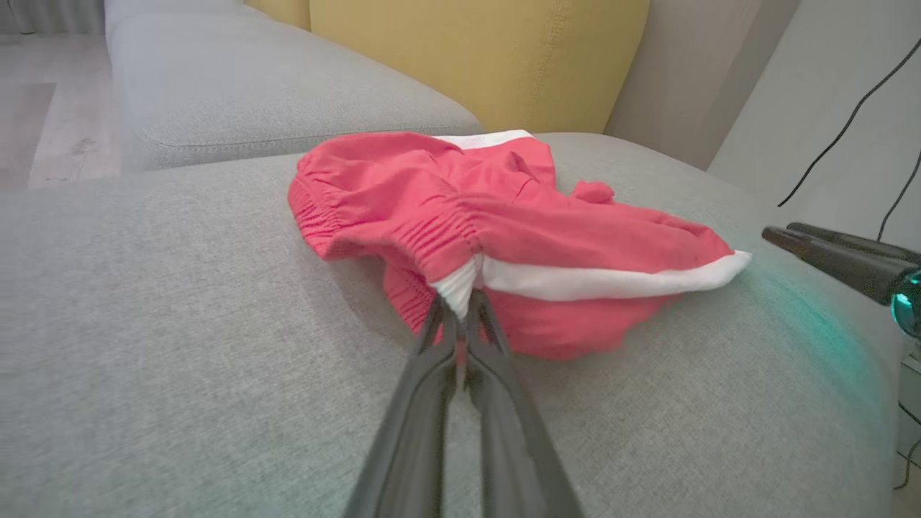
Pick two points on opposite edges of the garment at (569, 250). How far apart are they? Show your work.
Actual size: about 27.1 cm
Edges: (289, 195), (726, 282)
Apparent size = sqrt((726 - 289)^2 + (282 - 195)^2) = 446 px
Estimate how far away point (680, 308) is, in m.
0.226
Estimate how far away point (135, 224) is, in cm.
20.4
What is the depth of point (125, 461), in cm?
11.0
